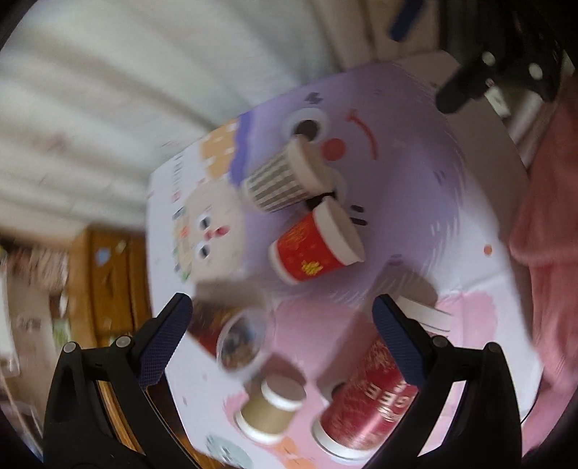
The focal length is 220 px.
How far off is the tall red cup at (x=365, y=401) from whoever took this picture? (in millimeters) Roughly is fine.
About 156 millimeters.

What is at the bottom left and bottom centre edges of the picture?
Those are the dark jaws of a gripper.

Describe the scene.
A wrist or gripper camera looks down at a colourful, cartoon-patterned surface with several cup-like or cylindrical items on it, some red and some pale. Dark gripper parts appear at the bottom and upper right. The background is blurred, with pale fabric and a wooden piece on the left and pinkish fabric on the right.

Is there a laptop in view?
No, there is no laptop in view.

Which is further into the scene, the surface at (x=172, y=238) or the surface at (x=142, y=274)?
The surface at (x=142, y=274).

